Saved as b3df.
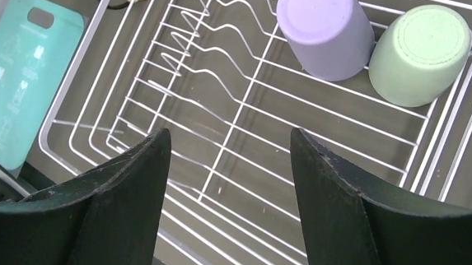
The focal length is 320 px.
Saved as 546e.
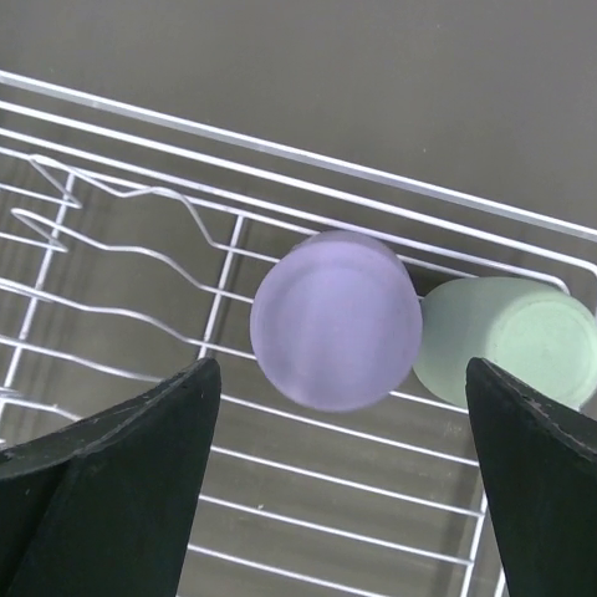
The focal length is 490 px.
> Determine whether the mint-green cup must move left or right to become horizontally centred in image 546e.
Left
